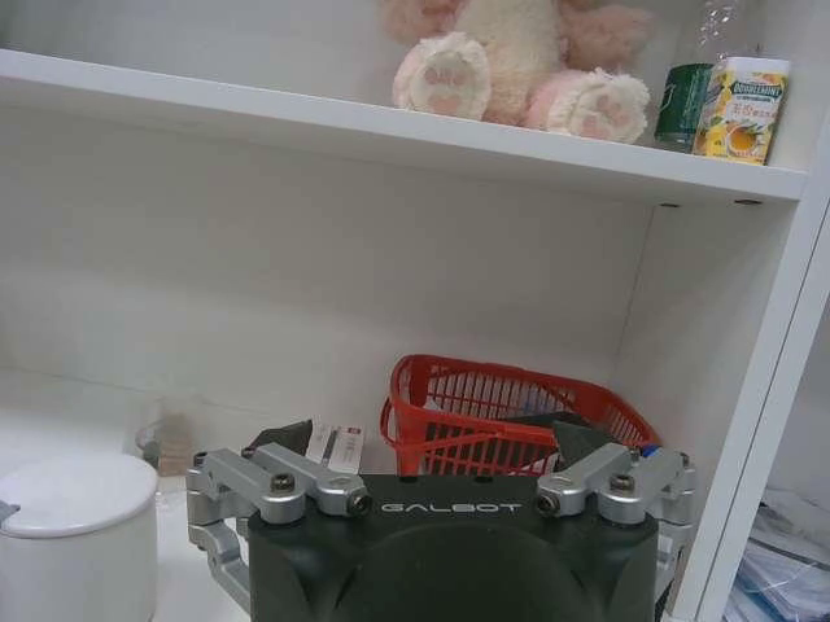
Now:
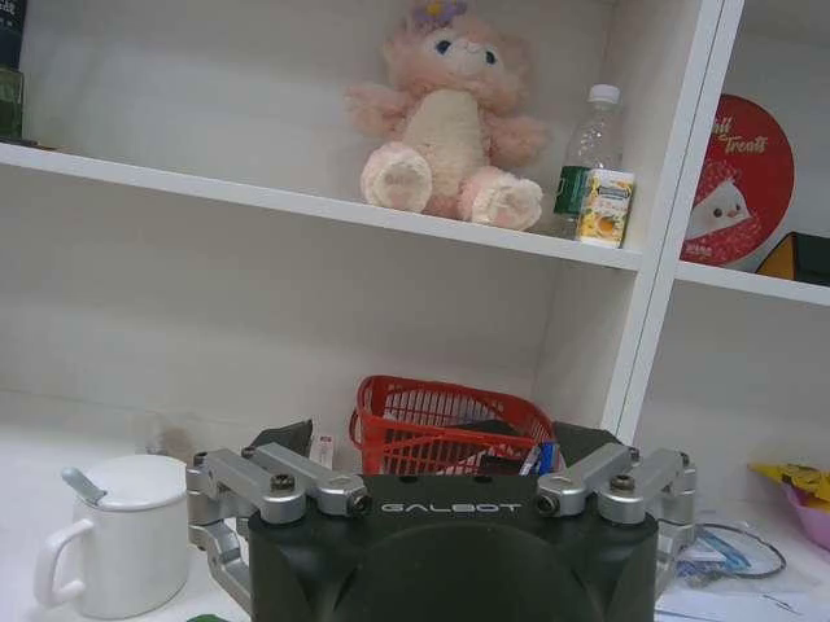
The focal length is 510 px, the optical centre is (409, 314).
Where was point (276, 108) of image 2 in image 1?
[294, 23]
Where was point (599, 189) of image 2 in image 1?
[735, 87]
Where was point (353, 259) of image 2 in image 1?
[388, 211]
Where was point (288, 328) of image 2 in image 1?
[311, 296]
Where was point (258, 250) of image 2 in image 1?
[274, 202]
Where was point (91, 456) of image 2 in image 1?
[72, 446]
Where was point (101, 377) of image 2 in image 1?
[100, 353]
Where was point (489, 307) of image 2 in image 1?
[559, 271]
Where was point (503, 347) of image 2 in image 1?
[576, 322]
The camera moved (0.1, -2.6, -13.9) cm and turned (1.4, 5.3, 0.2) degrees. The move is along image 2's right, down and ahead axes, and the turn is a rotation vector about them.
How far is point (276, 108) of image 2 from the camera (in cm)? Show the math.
Match in image 1: (294, 23)
Lens distortion: small
Without the rotation = (294, 23) rotated by (-1.4, -5.3, -0.2) degrees = (244, 33)
Shift in y = 33 − 108 = -75 px
Pixels from centre = 33 − 314 = -281 px
Depth = (focal length × move down − pixels from centre × move ahead) ÷ shift = (510 × (-2.6) − (-281) × (-13.9)) ÷ (-75) = (-1326 − 3905.9) ÷ (-75) = -5231.9 ÷ (-75) = 69.8 cm
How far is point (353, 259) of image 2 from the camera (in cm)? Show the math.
Match in image 1: (388, 211)
Lens distortion: small
Without the rotation = (388, 211) rotated by (-1.4, -5.3, -0.2) degrees = (340, 223)
Shift in y = 223 − 259 = -36 px
Pixels from centre = 223 − 314 = -91 px
Depth = (focal length × move down − pixels from centre × move ahead) ÷ shift = (510 × (-2.6) − (-91) × (-13.9)) ÷ (-36) = (-1326 − 1264.9) ÷ (-36) = -2590.9 ÷ (-36) = 72.0 cm
